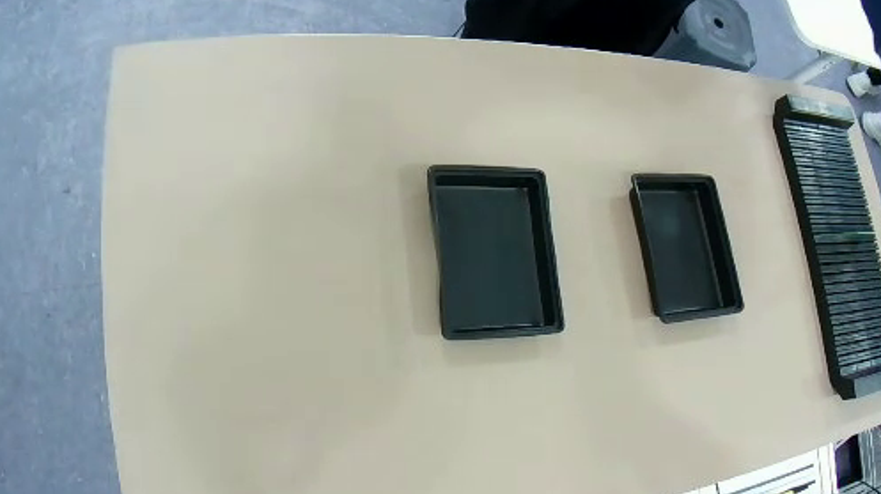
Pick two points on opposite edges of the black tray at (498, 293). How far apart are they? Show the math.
Actual size ≈ 12.9 cm
Edges: (438, 255), (552, 244)
Size in pixels = √((552 - 438)² + (255 - 244)²) = 115 px
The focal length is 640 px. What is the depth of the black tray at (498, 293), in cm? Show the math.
Distance from the camera = focal length × actual size / size in pixels = 640 × 12.9 / 115 = 71.8 cm
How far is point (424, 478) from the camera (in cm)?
64.3
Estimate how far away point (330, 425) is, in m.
0.62
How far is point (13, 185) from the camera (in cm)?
123.3
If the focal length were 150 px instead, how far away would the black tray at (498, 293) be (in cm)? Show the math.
Distance from the camera = focal length × actual size / size in pixels = 150 × 12.9 / 115 = 16.8 cm
